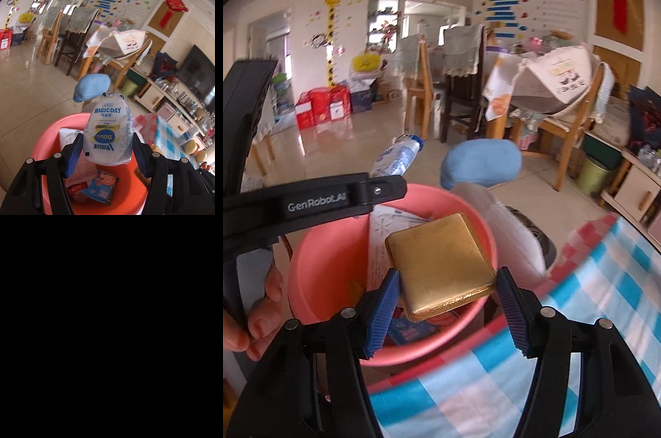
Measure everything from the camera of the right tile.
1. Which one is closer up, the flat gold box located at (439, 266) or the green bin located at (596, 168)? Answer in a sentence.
Between the flat gold box located at (439, 266) and the green bin located at (596, 168), the one more in the foreground is the flat gold box.
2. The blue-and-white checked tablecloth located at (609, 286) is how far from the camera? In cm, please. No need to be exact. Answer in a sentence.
In this image, the depth of the blue-and-white checked tablecloth located at (609, 286) is roughly 22 cm.
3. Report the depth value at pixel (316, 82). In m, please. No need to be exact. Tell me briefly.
Pixel (316, 82) appears at a camera distance of 2.01 m.
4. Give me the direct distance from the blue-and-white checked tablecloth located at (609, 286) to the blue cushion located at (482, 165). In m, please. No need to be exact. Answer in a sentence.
From the blue-and-white checked tablecloth located at (609, 286) to the blue cushion located at (482, 165) it is 0.40 m.
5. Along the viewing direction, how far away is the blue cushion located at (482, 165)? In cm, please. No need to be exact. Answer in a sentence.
The range from the camera to the blue cushion located at (482, 165) is 50 cm.
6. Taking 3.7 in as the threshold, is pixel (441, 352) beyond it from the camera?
yes
